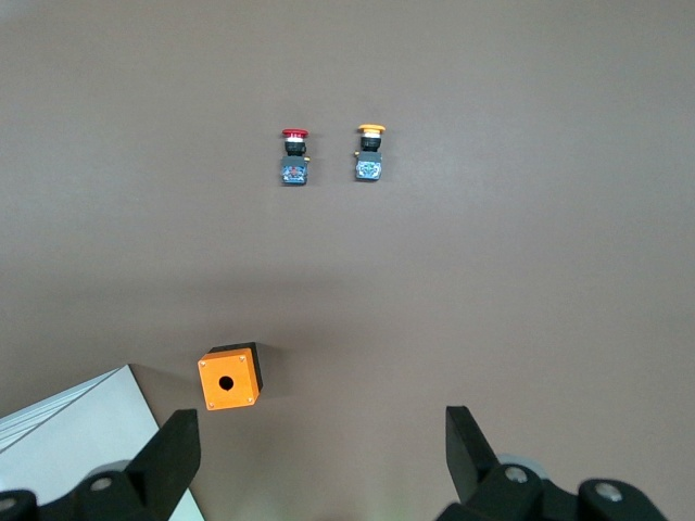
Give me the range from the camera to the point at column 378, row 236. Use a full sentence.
Along the camera's viewing axis, the point at column 378, row 236 is 0.644 meters out.
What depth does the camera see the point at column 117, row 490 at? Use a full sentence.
As far as I can tell, the point at column 117, row 490 is 0.101 meters from the camera.
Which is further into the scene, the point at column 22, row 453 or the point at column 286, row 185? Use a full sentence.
Comparing the point at column 22, row 453 with the point at column 286, row 185, the object at greater depth is the point at column 286, row 185.
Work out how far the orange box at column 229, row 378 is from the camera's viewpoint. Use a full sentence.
The z-distance from the camera to the orange box at column 229, row 378 is 0.624 meters.
